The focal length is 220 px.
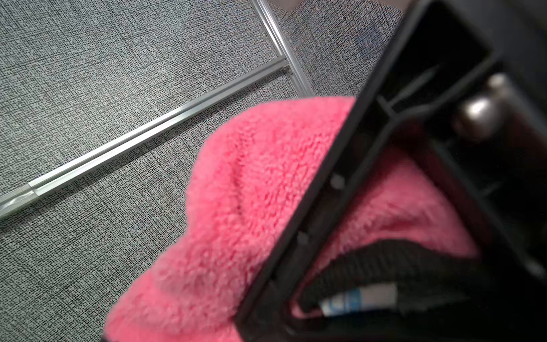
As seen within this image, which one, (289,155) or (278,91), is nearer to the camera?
(289,155)

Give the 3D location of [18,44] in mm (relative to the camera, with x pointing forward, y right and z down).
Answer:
(486, -505, -234)

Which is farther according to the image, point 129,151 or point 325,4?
point 325,4

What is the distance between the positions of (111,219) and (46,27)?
1.311 ft

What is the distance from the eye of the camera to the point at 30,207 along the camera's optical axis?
0.47 metres

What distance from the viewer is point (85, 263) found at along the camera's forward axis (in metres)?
0.49

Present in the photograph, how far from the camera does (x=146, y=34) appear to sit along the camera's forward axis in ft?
1.97

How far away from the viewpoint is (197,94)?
2.115 feet

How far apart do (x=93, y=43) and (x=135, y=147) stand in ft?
0.79

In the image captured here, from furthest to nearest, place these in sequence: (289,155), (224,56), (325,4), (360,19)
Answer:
1. (224,56)
2. (325,4)
3. (360,19)
4. (289,155)

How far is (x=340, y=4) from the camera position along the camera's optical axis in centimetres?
57.8

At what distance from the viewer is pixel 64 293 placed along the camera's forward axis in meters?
0.47

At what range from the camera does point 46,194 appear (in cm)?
45.8

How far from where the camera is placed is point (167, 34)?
24.61 inches

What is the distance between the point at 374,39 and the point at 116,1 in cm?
63.4

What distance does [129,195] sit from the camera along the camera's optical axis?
1.789 ft

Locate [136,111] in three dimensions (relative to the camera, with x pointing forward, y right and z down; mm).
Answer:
(571, -332, -133)

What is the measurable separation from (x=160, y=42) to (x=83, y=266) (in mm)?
528

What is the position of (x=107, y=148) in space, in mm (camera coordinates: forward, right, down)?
(500, -352, -44)

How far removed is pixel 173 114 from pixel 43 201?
0.30 meters

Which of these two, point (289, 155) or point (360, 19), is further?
point (360, 19)

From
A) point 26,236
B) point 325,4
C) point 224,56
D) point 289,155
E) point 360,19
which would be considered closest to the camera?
point 289,155

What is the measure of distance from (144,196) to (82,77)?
27.7cm
